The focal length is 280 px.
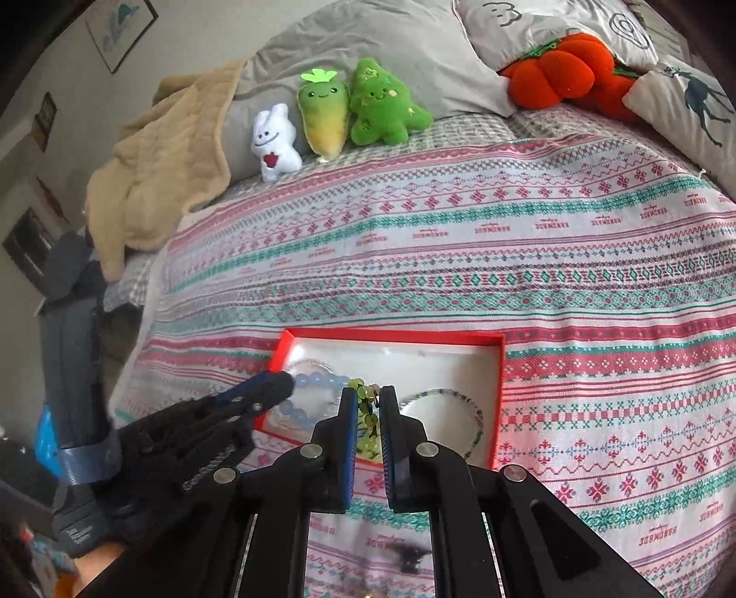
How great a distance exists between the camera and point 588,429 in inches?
5.88

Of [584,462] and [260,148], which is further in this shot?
[260,148]

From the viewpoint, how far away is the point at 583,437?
14.9 centimetres

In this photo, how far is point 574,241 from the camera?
0.233 meters

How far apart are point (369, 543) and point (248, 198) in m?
0.558

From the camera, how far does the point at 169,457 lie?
93 millimetres

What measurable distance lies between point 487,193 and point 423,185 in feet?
0.274

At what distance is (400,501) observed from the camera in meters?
0.066

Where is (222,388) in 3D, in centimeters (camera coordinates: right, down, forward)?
(-16.8, 7.4, 28.9)

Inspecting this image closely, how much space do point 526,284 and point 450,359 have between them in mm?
118

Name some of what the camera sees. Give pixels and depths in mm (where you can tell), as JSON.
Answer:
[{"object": "yellow-green bead bracelet", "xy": [362, 395]}, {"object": "beige blanket", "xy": [156, 166], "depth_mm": 632}, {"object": "tray", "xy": [452, 368], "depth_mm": 185}, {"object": "thin dark bracelet", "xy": [465, 405]}]

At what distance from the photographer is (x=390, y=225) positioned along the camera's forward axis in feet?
1.067

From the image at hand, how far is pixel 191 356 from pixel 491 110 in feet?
2.551

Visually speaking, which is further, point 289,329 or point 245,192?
point 245,192

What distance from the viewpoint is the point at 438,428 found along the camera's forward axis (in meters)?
0.170

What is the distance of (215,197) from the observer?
0.614 metres

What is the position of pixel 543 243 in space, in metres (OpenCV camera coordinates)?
(0.184, -0.084, 0.250)

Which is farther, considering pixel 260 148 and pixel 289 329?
pixel 260 148
